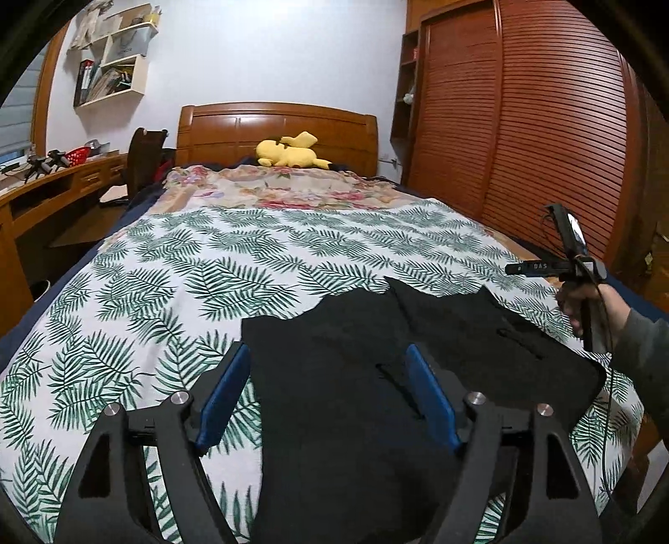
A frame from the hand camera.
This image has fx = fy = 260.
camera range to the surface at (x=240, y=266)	0.477 m
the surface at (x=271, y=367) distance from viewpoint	0.266 m
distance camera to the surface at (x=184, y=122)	1.294 m
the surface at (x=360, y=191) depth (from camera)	1.296 m
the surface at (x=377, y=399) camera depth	0.247 m
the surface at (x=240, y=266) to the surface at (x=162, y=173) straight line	1.158 m
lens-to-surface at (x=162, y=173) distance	1.138 m
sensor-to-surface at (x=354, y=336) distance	0.331 m
